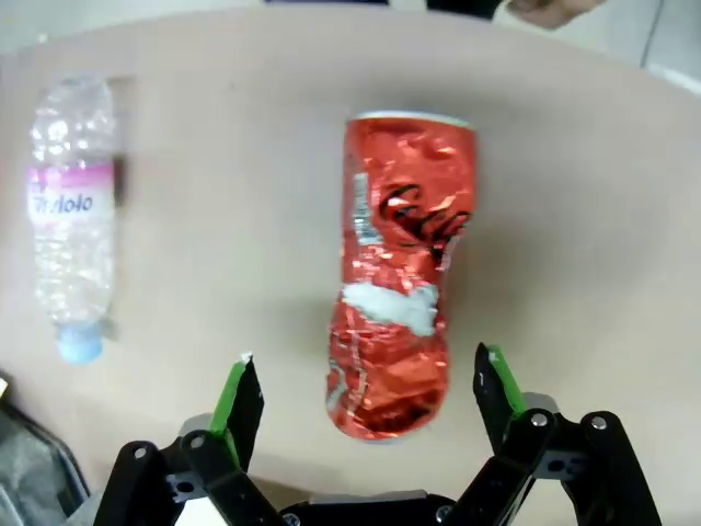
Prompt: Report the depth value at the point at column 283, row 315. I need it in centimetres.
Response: 20.9

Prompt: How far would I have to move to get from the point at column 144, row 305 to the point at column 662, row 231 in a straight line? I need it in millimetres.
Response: 298

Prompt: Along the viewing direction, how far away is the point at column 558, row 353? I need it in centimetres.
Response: 18.2

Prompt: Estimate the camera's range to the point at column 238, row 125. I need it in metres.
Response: 0.190

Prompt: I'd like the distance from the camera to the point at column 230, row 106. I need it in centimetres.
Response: 18.9

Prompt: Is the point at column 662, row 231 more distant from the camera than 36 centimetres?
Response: No.

